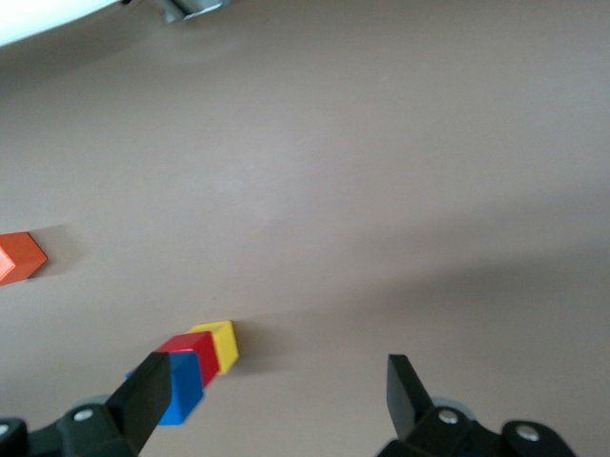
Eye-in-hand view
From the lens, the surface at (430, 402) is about 4.6 inches away.
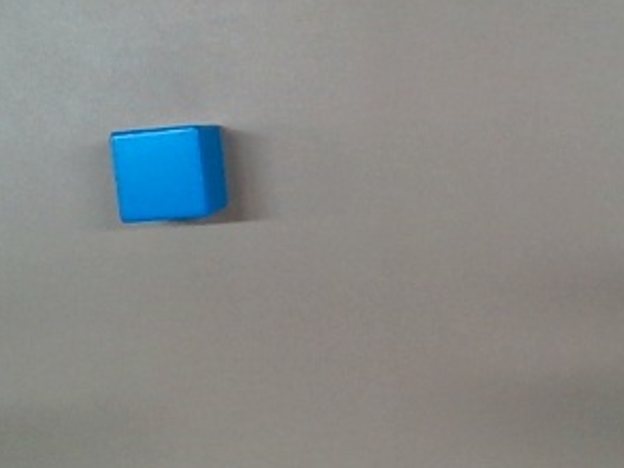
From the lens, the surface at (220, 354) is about 20.4 inches away.
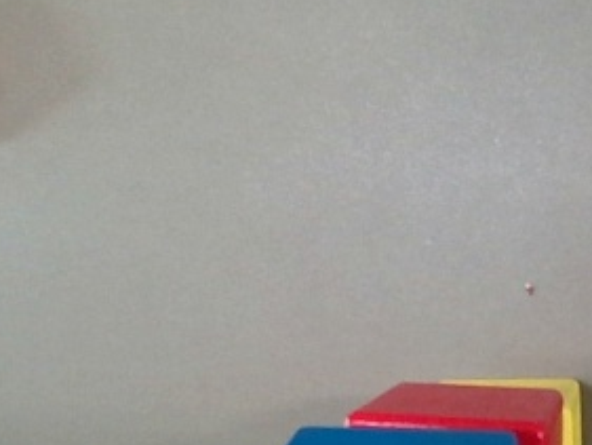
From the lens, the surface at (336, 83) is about 11.9 inches away.
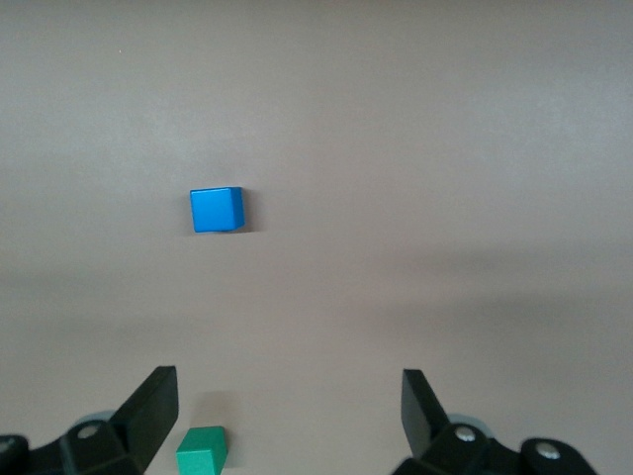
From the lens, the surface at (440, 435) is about 4.2 inches away.
